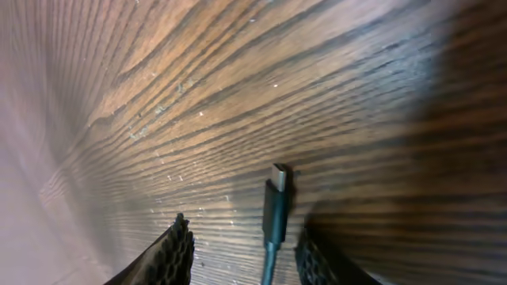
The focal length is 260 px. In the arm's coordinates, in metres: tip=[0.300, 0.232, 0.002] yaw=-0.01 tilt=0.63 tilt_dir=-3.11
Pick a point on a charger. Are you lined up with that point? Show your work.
Charger: at (276, 207)
Where the gripper would land if lowered straight down: (261, 225)
Error right in the image: about 0.005 m
Error up in the image: about 0.010 m
Image right, in the arm's axes = (cos(yaw), sin(yaw)) = (cos(-0.01), sin(-0.01)) = (1.000, -0.010)
Image up, in the arm's axes = (-sin(yaw), cos(yaw)) = (0.010, 1.000)
Move = error right * image right + error up * image up = 0.005 * (1.000, -0.010) + 0.010 * (0.010, 1.000) = (0.005, 0.010) m
New position = tip + move = (0.300, 0.232) + (0.005, 0.010) = (0.305, 0.242) m
Distance to move = sqrt(0.005^2 + 0.010^2) = 0.011 m
Lined up (within 0.02 m)? 0.011 < 0.02, so yes
